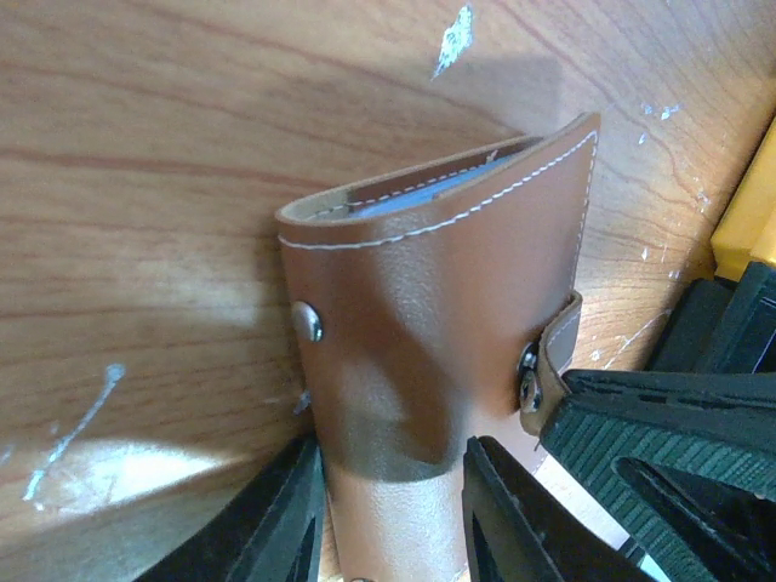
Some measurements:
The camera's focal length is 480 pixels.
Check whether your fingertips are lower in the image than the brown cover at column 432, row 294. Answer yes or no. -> Yes
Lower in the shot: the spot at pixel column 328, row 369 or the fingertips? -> The fingertips
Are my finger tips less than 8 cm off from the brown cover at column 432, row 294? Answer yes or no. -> Yes
